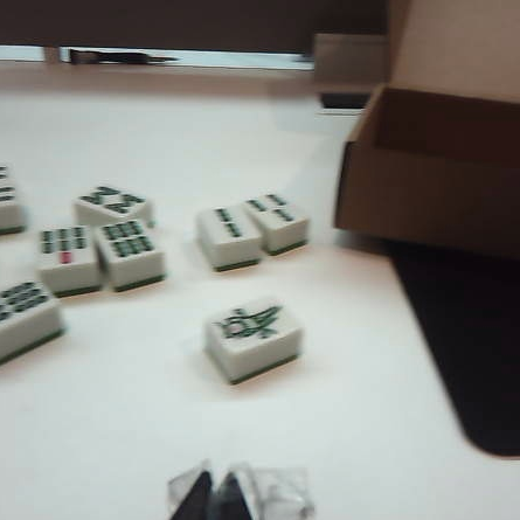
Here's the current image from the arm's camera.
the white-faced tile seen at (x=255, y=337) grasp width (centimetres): 4.9
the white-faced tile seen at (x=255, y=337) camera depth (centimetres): 26.6
